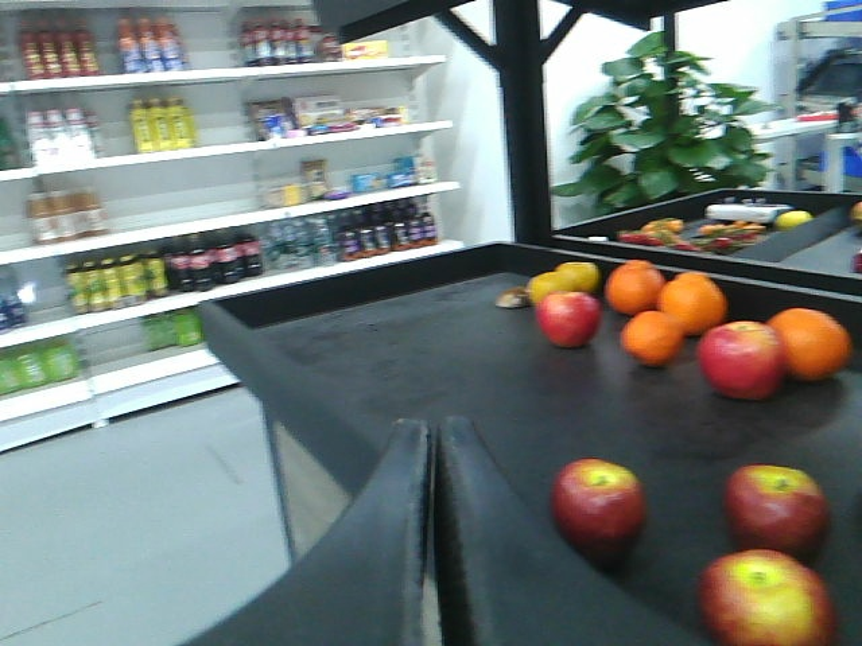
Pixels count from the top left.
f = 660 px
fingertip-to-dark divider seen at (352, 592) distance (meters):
0.05
